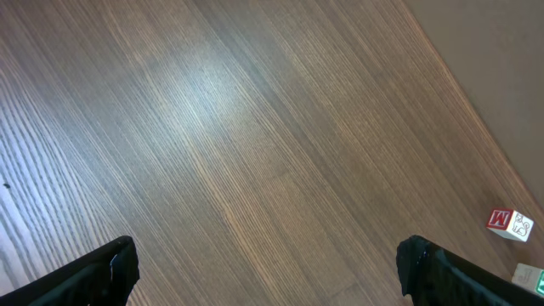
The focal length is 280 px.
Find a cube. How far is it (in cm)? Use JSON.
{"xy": [508, 223], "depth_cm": 34.8}
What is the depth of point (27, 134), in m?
0.324
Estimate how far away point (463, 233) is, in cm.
37.1
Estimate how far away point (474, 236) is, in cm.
37.2
